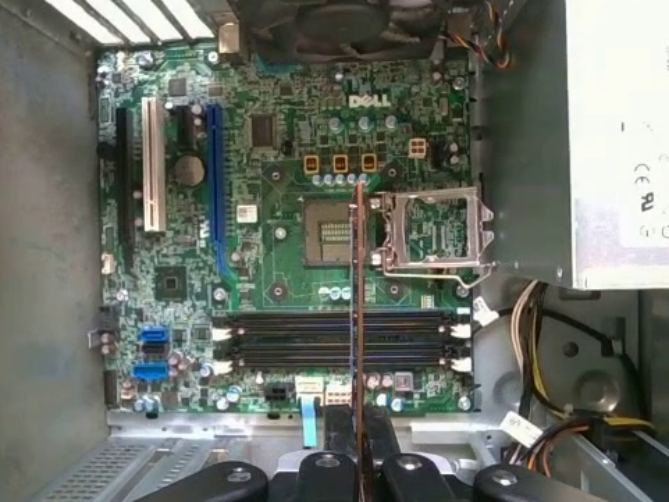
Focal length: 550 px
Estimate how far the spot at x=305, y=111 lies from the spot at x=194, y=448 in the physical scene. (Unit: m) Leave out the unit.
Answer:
0.230
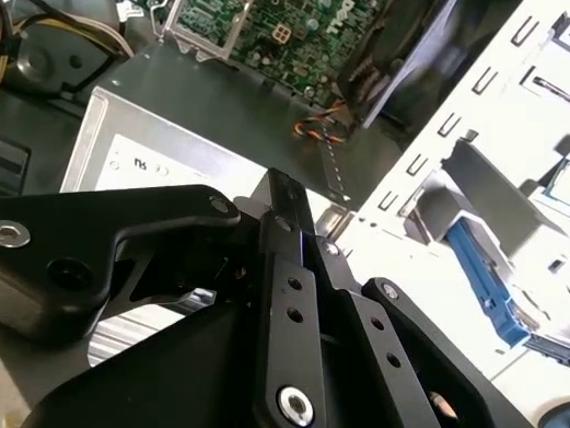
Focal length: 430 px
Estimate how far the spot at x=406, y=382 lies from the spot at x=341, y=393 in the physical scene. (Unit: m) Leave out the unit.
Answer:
0.012
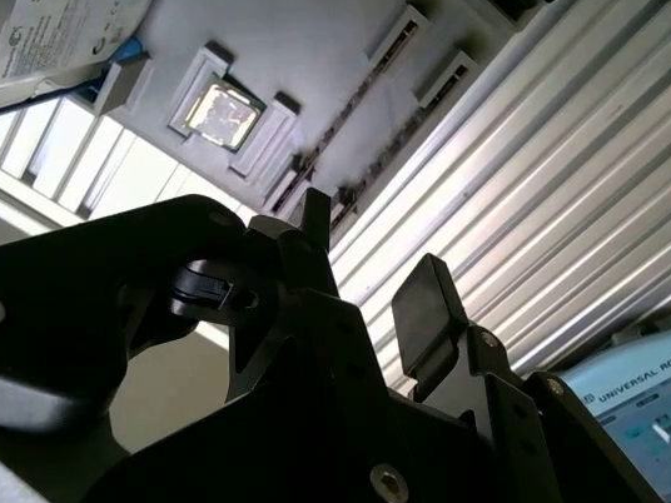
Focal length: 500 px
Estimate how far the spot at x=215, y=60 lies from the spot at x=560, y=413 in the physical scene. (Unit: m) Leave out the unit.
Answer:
0.257
